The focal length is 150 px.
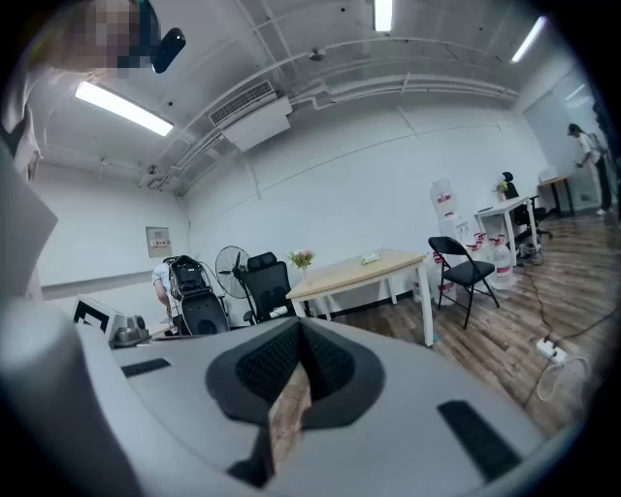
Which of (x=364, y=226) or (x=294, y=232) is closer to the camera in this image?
(x=364, y=226)

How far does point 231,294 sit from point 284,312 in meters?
1.00

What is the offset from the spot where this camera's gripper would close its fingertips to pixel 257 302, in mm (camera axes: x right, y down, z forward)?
(-500, 535, 1362)

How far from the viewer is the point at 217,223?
2.35m

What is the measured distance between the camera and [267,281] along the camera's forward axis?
1578 millimetres

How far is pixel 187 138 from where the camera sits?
1.52m

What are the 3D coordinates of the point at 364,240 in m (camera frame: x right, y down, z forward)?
(0.750, -0.089, 1.780)

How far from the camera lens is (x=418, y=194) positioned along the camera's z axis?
5.148ft

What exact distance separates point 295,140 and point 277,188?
834 millimetres

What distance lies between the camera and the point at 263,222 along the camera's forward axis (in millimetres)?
2116

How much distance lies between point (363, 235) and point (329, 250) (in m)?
0.48

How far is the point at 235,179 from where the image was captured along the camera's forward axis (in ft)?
7.30

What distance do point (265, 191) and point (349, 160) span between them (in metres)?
1.29

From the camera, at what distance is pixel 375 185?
5.616ft

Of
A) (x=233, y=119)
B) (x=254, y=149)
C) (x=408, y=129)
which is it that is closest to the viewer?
(x=233, y=119)

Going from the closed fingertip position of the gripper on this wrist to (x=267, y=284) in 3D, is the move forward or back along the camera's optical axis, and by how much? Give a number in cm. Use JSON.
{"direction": "forward", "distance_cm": 145.6}

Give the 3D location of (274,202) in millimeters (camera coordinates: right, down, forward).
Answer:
(-455, -657, 2065)

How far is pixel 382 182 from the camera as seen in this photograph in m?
1.69

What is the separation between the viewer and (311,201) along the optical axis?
1.93m

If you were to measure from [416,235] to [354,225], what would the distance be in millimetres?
826

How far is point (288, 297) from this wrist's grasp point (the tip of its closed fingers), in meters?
0.95

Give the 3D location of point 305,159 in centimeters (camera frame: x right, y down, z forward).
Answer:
(-0.1, -126.7, 193.4)

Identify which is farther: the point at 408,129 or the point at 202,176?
the point at 202,176

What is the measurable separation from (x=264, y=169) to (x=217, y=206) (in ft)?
3.49

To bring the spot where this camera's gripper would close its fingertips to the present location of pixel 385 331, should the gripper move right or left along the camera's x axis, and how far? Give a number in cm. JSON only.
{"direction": "right", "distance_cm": 80.6}

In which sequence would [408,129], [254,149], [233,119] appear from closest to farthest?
[233,119], [408,129], [254,149]

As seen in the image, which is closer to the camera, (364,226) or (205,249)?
(364,226)
